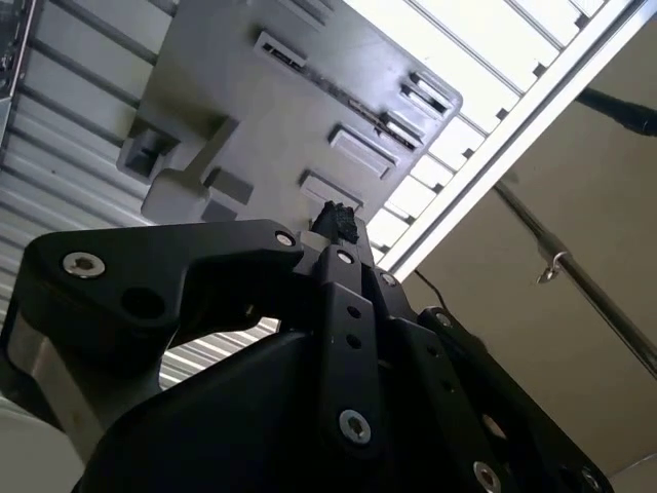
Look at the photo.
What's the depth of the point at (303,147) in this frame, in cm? 34.0
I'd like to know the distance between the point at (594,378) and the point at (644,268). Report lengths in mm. 592
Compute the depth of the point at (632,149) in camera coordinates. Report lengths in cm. 115.2
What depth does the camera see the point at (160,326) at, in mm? 66
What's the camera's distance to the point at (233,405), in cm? 6.5
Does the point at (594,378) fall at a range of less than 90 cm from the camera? nope
